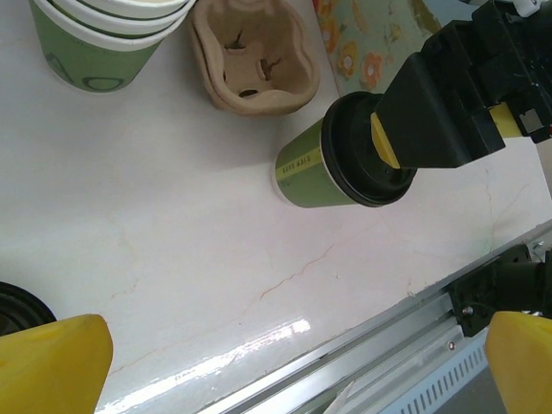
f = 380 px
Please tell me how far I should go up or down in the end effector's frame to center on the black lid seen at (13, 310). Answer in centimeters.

The gripper should go 8.1cm down.

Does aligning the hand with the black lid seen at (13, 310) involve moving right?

Nope

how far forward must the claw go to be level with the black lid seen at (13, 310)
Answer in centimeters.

Close to 9.2cm.

